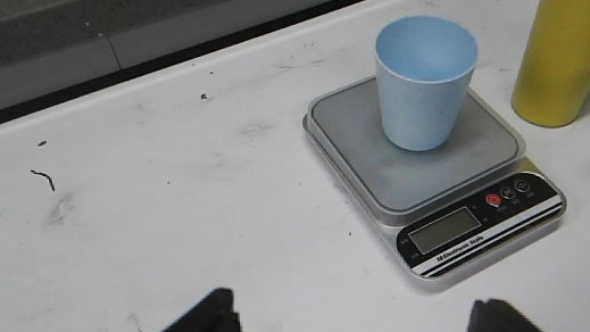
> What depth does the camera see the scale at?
Approximately 43.5 cm
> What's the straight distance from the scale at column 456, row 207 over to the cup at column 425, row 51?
Approximately 12.4 cm
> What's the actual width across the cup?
Approximately 6.5 cm
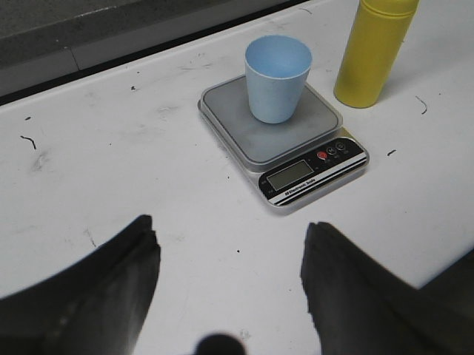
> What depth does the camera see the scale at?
Approximately 43.6 cm
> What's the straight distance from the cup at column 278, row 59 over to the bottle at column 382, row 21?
Approximately 12.2 cm
